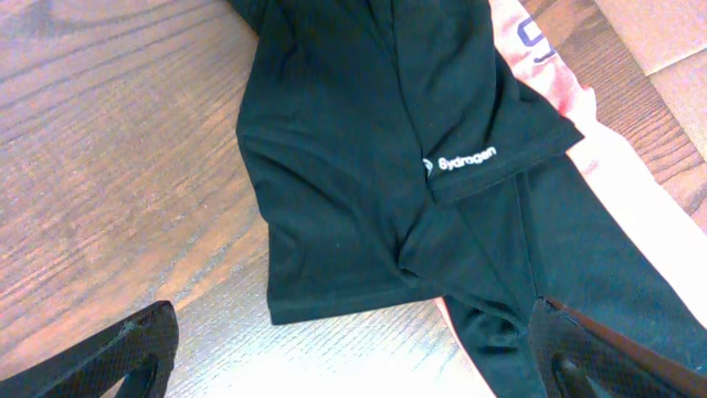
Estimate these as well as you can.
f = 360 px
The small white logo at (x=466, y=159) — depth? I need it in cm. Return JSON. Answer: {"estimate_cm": 30.3}
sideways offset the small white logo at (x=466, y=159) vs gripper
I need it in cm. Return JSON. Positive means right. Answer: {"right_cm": 9.7}
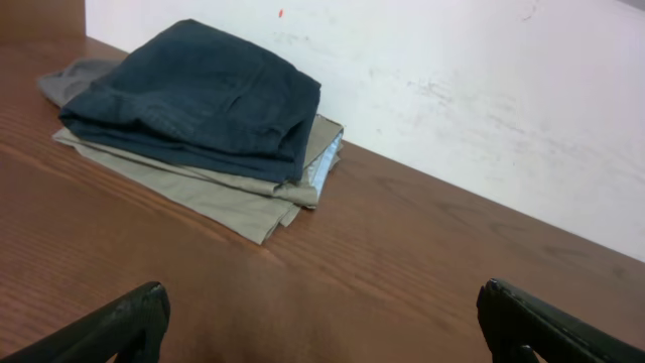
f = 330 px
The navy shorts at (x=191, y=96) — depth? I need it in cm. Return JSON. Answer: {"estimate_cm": 41.0}
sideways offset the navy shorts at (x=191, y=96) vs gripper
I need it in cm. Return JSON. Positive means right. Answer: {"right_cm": -16.8}
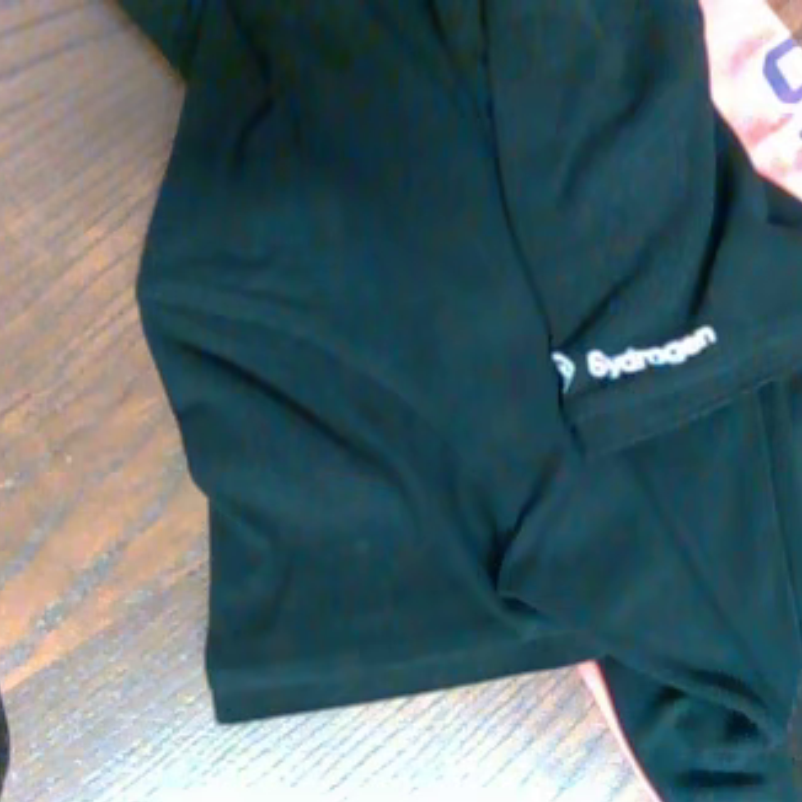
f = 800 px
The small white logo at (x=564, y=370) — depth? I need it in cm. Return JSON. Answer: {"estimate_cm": 30.3}
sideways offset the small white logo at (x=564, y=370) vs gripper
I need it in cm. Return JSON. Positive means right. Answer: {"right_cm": 6.4}
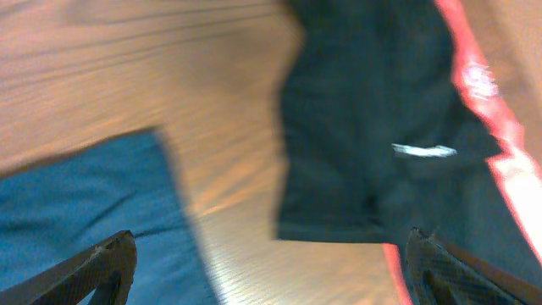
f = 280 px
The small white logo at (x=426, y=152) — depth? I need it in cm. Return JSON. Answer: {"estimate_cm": 32.9}
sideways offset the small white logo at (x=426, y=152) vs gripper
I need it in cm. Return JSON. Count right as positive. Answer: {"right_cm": 18.9}
